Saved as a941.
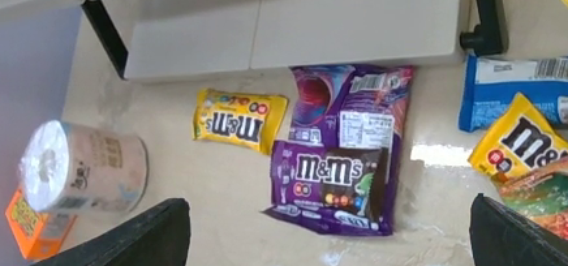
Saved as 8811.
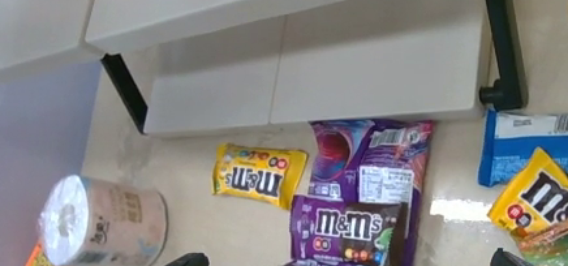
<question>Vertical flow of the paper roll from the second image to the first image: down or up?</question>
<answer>up</answer>
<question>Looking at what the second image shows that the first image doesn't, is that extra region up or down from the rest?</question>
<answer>up</answer>
